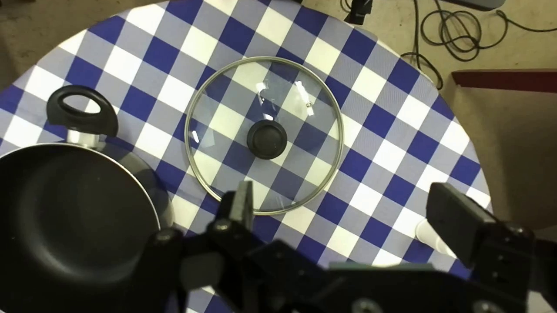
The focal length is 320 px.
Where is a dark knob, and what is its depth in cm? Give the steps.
Position in the image: (267, 138)
Endpoints: (252, 125), (280, 153)
Span in pixels = √((280 - 252)² + (153 - 125)²) = 40 px
Physical span ≈ 5.9 cm
Distance = focal length · physical span / span in pixels = 320 · 5.9 / 40 = 47.2 cm
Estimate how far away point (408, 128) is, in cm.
52.7
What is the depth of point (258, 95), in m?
0.505
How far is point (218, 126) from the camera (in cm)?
50.7
